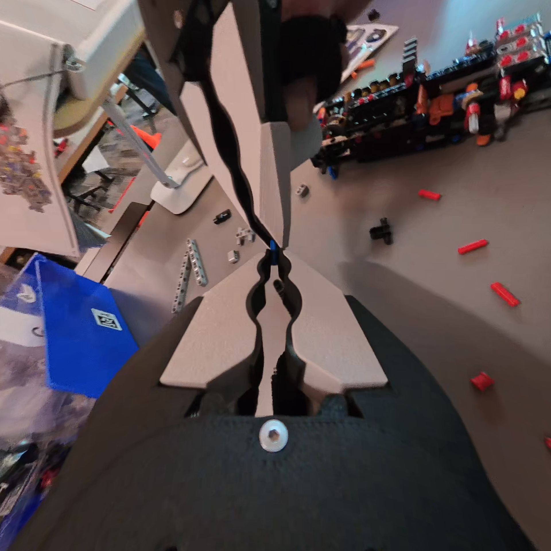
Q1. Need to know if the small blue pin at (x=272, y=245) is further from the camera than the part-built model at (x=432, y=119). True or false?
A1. false

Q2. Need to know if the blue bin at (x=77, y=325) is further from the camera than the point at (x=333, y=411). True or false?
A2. true

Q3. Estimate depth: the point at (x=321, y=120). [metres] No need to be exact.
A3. 0.25

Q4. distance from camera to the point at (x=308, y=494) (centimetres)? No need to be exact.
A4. 4

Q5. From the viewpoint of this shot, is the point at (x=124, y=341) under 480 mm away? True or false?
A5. true

